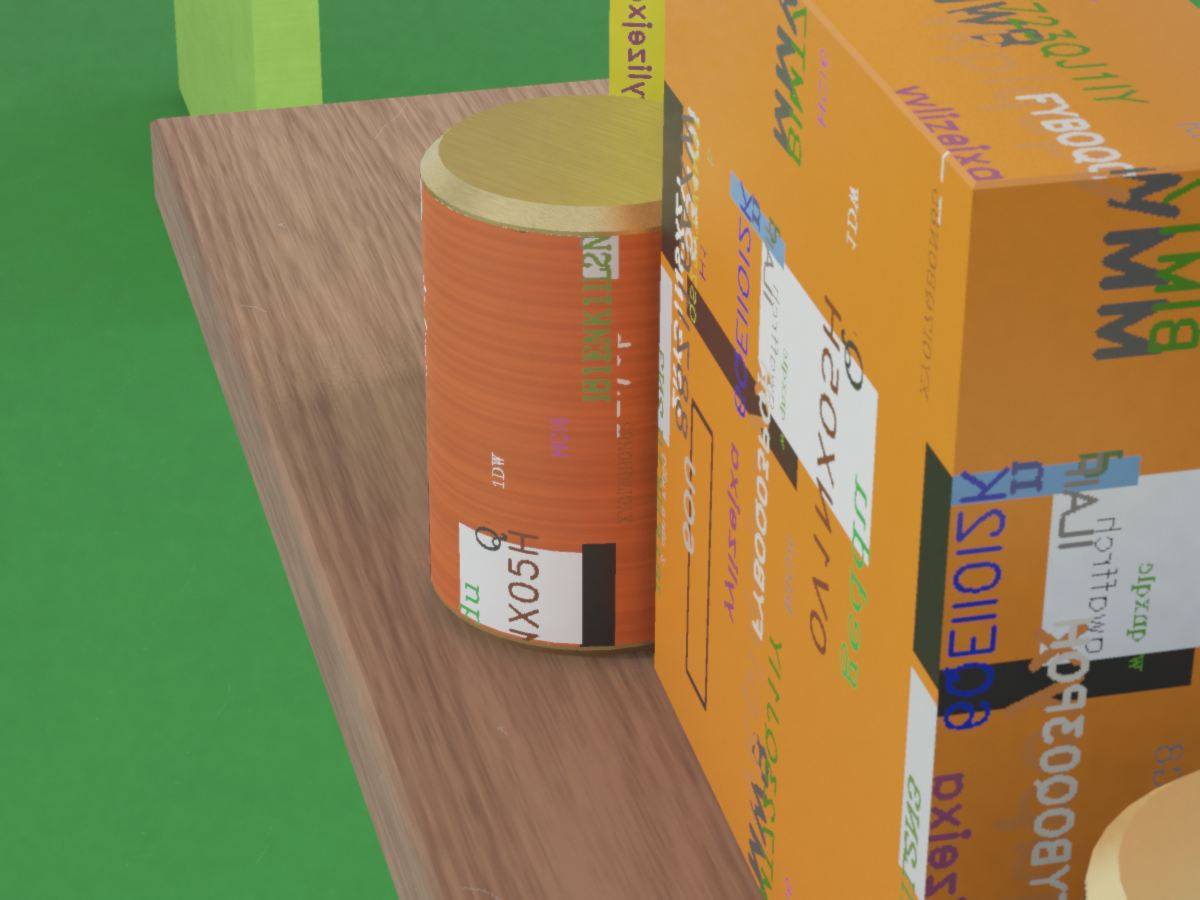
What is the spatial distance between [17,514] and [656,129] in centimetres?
177.3

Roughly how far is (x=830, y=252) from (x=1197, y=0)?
3118mm

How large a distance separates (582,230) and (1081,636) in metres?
0.186

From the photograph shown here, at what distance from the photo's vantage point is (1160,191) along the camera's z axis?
1.402 ft

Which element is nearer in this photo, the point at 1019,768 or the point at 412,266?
the point at 1019,768

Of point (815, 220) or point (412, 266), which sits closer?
point (815, 220)

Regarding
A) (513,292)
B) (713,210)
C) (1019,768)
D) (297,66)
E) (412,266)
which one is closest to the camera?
(1019,768)

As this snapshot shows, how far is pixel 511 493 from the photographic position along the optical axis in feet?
2.113

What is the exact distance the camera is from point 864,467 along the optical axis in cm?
48.5

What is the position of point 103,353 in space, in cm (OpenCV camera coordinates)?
(-44.4, -8.6, 262.0)

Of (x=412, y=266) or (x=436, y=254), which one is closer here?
(x=436, y=254)

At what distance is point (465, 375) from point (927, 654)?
7.88 inches

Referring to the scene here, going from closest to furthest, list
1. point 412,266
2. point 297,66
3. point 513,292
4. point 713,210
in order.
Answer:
1. point 713,210
2. point 513,292
3. point 412,266
4. point 297,66

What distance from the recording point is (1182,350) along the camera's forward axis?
441mm

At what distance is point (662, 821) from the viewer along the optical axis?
60.6 centimetres

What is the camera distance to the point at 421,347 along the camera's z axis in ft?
2.647

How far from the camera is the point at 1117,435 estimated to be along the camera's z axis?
1.460ft

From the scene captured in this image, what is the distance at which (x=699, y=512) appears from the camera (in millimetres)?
601

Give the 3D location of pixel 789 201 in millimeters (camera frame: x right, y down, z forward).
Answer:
(33, -43, 513)

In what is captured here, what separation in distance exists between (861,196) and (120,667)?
68.30 inches

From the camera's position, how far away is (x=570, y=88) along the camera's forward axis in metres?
0.986

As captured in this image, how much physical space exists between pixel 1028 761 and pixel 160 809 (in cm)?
157.4

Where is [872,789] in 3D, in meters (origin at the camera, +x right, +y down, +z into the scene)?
(0.046, 0.058, 0.500)
